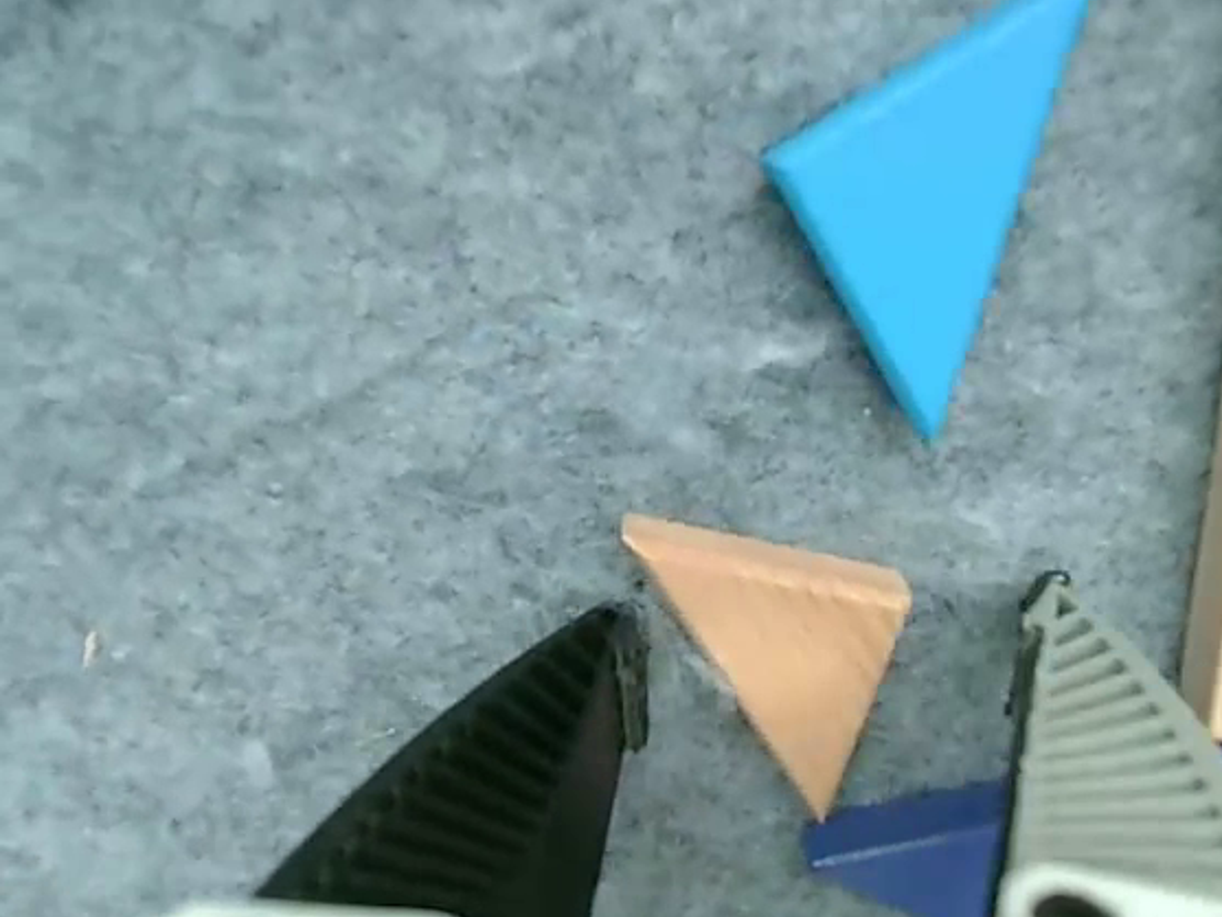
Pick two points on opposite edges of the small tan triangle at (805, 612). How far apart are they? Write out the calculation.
Physical size ≈ 2.3 cm
Endpoints: (715, 675), (875, 564)
Size in the image = √((875 - 715)² + (675 - 564)²) = 195 px
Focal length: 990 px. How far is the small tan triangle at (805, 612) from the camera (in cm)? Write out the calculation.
Distance from the camera = focal length · physical size / size in the image = 990 · 2.3 / 195 = 11.7 cm
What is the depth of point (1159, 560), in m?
0.12
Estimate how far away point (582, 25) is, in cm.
9.8
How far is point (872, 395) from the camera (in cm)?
11.2
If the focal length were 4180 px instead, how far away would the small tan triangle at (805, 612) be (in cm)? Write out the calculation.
Distance from the camera = focal length · physical size / size in the image = 4180 · 2.3 / 195 = 49.3 cm
